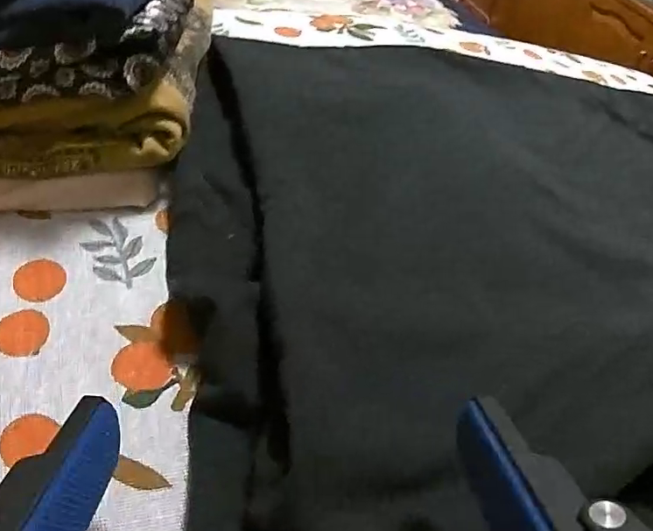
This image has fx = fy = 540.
Operator: which is nearer, point x=242, y=477 or point x=229, y=265
Robot: Point x=242, y=477.
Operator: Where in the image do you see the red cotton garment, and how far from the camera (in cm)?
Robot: Not in frame.
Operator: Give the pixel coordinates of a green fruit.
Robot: Not in view.
Operator: i need the depth for point x=263, y=439
Report lengths in cm.
Robot: 13.3 cm.
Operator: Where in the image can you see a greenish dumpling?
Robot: No greenish dumpling visible.
Operator: black garment visible? Write 1 for yes and 0 for no.
Robot: 1
Operator: Can the camera see the orange-print bed sheet right now? Write 1 for yes and 0 for no.
Robot: 1
